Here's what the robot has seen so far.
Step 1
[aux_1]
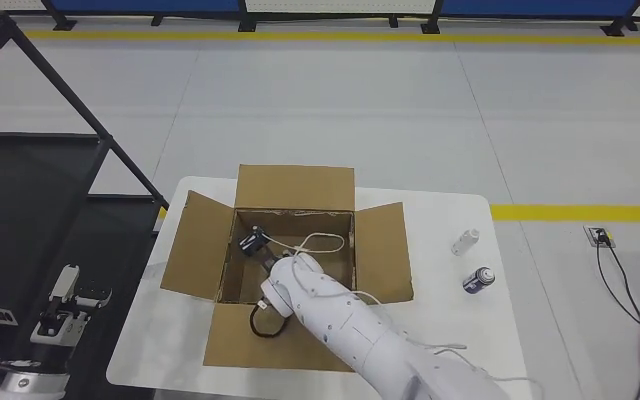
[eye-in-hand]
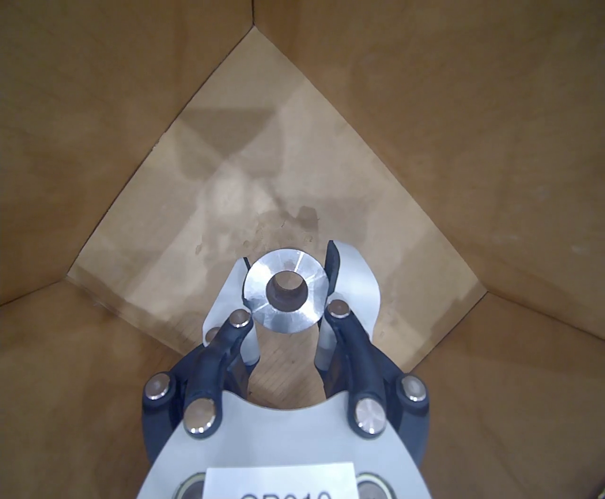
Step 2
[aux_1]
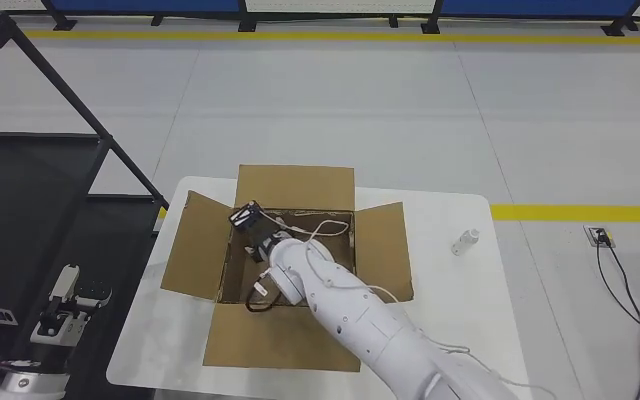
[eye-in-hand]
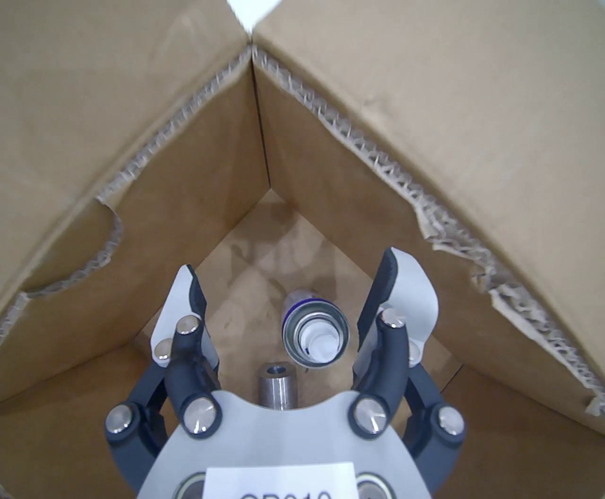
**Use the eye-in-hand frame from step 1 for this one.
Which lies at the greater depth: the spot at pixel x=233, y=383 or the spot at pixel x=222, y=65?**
Looks like the spot at pixel x=222, y=65.

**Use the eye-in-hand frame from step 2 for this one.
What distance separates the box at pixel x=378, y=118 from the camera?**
Depth: 3.6 inches.

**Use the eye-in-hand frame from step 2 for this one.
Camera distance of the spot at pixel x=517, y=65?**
It's about 3.3 inches away.

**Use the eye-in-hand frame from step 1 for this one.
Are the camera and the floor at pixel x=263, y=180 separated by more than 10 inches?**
No

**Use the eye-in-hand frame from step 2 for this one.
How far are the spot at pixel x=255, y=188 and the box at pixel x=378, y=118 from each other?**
5.4 inches or so.

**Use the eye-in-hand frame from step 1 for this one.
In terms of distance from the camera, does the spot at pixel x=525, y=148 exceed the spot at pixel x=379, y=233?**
No

